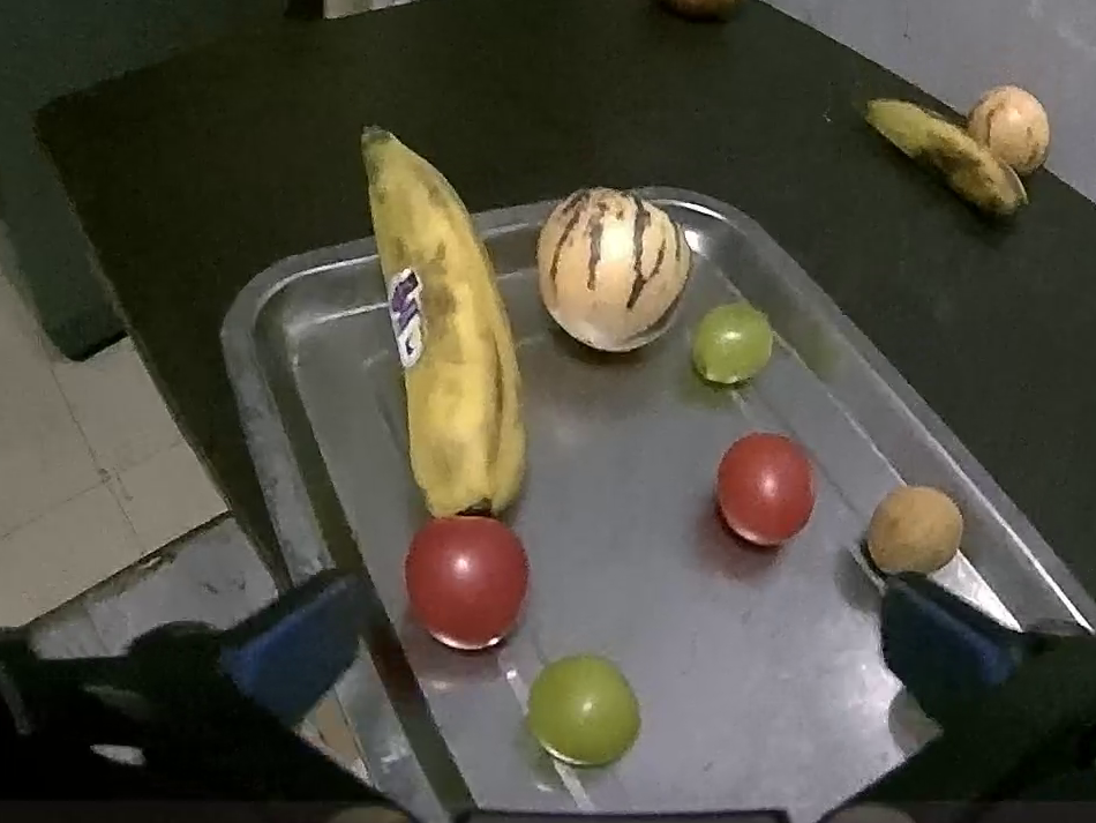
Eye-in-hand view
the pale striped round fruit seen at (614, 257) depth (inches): 10.2
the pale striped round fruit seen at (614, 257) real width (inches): 1.9
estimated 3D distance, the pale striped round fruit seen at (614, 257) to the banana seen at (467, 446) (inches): 3.0
